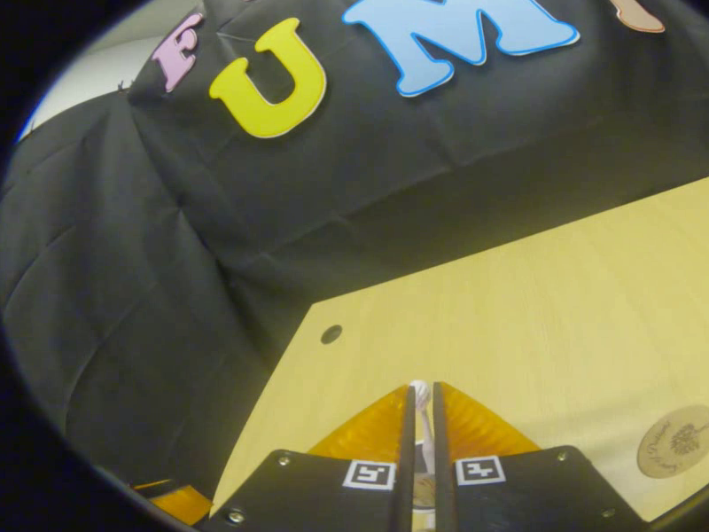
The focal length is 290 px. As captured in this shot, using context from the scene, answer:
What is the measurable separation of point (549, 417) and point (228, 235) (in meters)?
0.884

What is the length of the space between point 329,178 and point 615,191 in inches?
23.39

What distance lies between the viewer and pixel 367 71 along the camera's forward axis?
1.361ft

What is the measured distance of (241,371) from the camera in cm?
91.6

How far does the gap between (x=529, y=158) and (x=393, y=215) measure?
30.6cm

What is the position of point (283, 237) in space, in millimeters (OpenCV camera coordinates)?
(-191, -85, 738)

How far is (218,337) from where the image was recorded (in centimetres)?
87.8

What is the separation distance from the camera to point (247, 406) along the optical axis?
922 millimetres

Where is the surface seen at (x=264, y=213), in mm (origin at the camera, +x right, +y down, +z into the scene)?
(-240, -152, 711)

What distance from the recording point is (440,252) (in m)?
0.603

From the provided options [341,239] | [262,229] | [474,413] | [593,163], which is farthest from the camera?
[262,229]

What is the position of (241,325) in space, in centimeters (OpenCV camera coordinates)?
(-40.8, 23.3, 93.8)

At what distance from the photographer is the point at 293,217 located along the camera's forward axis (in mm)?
685

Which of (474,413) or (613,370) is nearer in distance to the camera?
(474,413)

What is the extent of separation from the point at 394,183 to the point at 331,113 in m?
0.213

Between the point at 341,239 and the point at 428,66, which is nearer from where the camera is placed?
the point at 428,66

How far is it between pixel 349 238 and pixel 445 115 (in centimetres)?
37.3

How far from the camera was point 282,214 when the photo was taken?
0.692m

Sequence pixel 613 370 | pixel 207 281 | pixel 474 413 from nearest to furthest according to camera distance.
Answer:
pixel 474 413
pixel 613 370
pixel 207 281

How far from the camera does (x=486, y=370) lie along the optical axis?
0.989 ft

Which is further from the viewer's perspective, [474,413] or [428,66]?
[428,66]

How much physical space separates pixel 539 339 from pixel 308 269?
24.08 inches

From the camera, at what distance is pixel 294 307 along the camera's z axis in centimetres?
91.5
